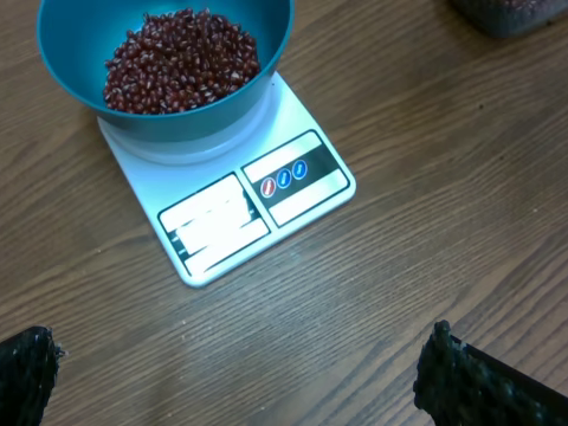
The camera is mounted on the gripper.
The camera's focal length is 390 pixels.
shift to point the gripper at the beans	Left 1.9 inches; up 1.9 inches
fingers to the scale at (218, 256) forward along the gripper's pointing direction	6.6 inches
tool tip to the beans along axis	9.6 inches
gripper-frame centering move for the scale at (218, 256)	Left 0.7 inches; down 3.1 inches
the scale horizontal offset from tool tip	Left 0.7 inches
